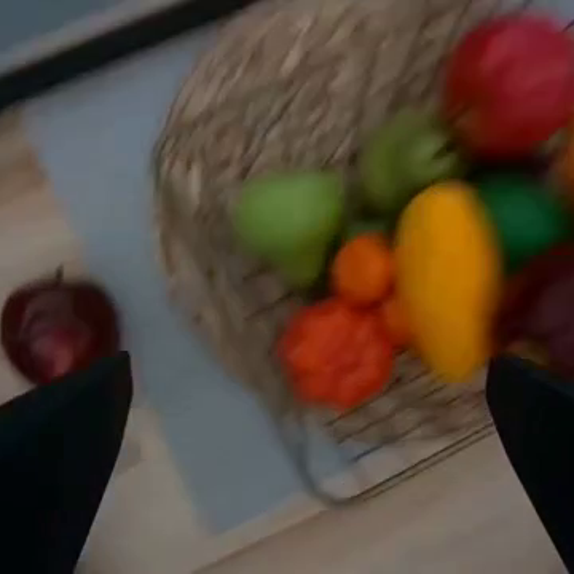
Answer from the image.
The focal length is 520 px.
The dark red apple at <61, 321> lies ahead of the gripper tips, along the gripper axis, by 0.202 meters.
Distance from the fingertips to the orange fruit at <361, 265>: 0.225 meters.
